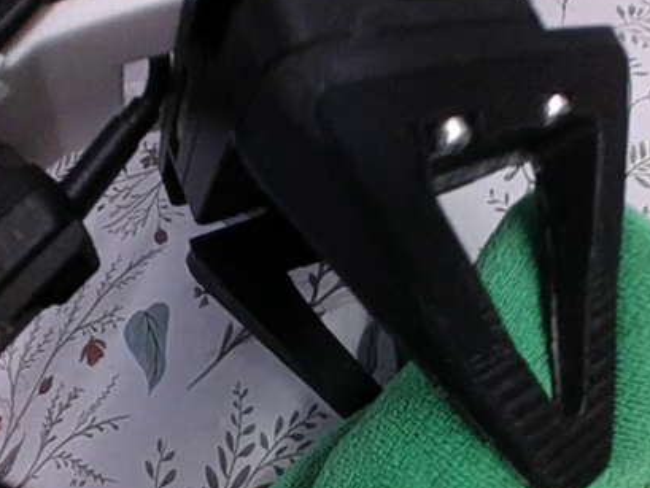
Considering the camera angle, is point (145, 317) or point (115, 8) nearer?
point (115, 8)

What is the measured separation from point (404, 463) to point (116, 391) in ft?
0.404

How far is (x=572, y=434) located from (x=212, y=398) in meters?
0.114

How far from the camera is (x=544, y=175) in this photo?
89mm

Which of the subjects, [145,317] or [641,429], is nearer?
[641,429]

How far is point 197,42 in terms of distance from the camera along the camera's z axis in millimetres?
80

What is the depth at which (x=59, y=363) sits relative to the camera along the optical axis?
0.615 feet

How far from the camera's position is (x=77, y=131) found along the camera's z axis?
0.093 metres

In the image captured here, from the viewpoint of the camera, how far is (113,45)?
0.085 metres

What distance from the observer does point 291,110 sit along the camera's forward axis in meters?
0.062

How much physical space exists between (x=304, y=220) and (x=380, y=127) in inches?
0.65

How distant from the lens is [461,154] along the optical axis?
2.94 inches

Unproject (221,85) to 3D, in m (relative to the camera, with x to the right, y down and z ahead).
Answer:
(-0.015, -0.023, 0.077)

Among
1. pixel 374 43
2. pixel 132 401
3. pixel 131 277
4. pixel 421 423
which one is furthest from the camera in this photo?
pixel 131 277

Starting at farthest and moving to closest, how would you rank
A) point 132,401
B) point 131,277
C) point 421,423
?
point 131,277
point 132,401
point 421,423

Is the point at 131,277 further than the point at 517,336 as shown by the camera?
Yes

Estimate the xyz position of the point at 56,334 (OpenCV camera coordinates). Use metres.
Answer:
(-0.107, 0.035, 0.196)

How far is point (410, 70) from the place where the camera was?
0.214 feet

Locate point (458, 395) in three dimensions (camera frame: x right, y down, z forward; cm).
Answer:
(1.9, 2.2, 7.5)

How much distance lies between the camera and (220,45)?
76mm

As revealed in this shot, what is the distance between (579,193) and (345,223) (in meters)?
0.044

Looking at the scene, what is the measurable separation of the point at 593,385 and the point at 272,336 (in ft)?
0.228
